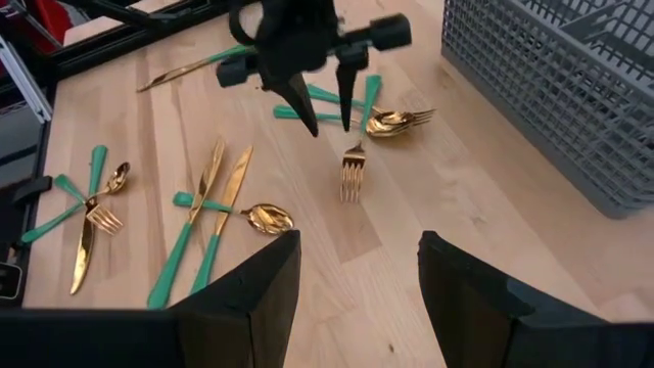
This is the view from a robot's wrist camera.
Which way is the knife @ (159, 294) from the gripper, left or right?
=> left
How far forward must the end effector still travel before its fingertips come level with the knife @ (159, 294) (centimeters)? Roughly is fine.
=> 20 cm
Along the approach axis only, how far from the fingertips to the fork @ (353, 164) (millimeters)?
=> 281 mm
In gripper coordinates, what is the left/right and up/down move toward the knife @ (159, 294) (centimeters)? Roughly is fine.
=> 20 cm left and 18 cm down
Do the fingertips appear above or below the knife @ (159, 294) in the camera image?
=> above
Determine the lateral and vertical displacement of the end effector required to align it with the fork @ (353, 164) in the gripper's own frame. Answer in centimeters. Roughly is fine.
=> 2 cm right and 6 cm down
